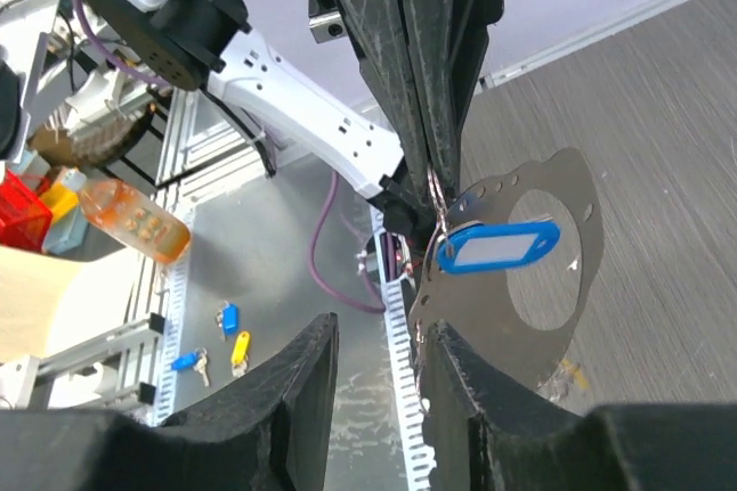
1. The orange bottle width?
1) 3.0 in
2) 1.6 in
1
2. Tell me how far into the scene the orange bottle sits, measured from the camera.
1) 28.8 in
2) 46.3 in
1
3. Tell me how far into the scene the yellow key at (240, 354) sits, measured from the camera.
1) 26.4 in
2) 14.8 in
1
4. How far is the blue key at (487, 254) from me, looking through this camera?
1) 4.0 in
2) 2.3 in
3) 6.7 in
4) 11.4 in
3
